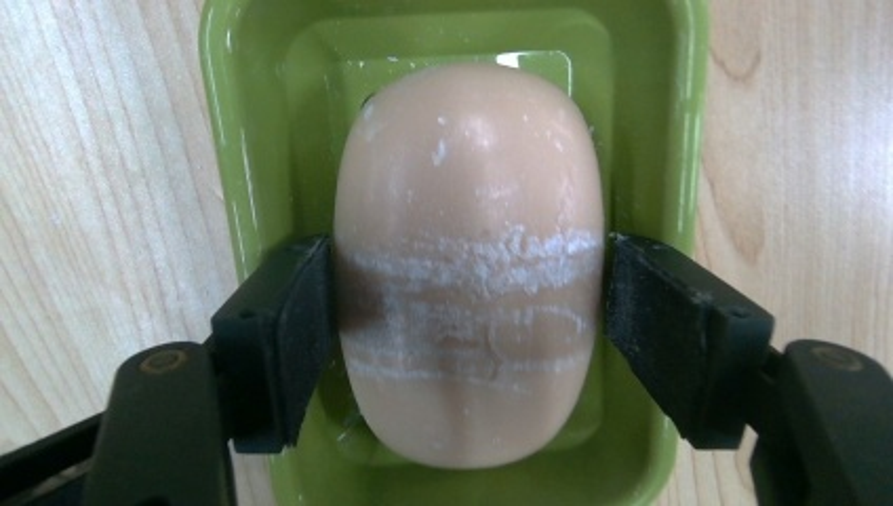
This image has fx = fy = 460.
right or left: where does the green soap dish at (300, 55) have to go to get to the tan oval soap bar?
[A] right
[B] left
Answer:
[A]
For reaching the tan oval soap bar, does the green soap dish at (300, 55) go up or down in the picture?
[A] down
[B] up
Answer:
[A]
Tell me whether the green soap dish at (300, 55) has to head closer to the camera or farther from the camera to reach the tan oval soap bar.
[A] closer
[B] farther
Answer:
[A]
Fingers open to 10 cm. Is the tan oval soap bar narrow enough for them?
[A] No
[B] Yes
Answer:
[B]
